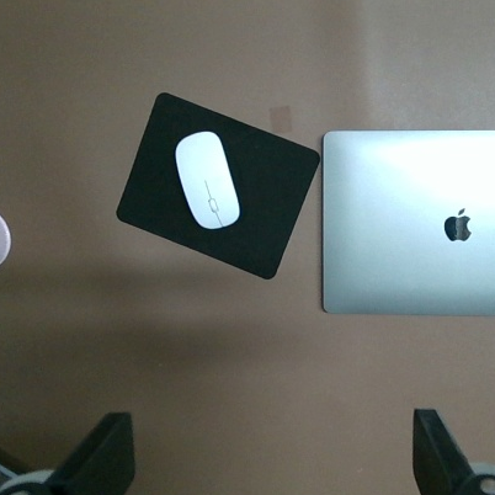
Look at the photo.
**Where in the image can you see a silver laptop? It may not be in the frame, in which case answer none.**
(459, 224)

